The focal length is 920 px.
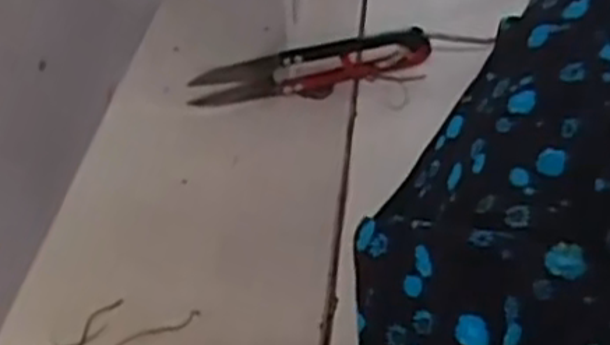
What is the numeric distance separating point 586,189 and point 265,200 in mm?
130

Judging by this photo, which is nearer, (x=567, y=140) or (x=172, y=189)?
(x=567, y=140)

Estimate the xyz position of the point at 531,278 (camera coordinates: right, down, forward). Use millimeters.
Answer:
(61, 28, 248)

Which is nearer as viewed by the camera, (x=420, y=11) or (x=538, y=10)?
(x=538, y=10)

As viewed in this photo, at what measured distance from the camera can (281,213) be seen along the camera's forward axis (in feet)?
1.17

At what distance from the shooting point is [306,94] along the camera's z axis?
0.40 metres

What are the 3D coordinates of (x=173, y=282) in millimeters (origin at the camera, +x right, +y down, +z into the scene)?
(-49, 41, 343)

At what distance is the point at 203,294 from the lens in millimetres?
338

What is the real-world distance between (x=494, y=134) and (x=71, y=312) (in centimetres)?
16.1

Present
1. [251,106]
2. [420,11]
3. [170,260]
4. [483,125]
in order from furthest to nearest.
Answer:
1. [420,11]
2. [251,106]
3. [170,260]
4. [483,125]

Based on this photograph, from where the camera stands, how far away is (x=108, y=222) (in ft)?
1.17

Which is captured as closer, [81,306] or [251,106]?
[81,306]

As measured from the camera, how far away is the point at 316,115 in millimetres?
395

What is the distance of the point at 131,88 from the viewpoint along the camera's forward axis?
0.38 meters

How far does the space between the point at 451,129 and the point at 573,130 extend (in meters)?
0.06

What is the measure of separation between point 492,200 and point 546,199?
16 mm

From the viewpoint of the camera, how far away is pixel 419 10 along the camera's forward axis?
1.516 ft

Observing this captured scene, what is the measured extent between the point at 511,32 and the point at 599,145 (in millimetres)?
76

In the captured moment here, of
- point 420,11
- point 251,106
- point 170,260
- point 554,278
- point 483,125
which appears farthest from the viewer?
point 420,11

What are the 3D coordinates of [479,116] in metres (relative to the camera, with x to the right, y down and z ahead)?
(0.061, -0.020, 0.323)

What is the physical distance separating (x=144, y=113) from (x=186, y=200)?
0.04 metres

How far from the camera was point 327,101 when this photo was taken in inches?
15.70

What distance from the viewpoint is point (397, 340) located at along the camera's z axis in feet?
0.87
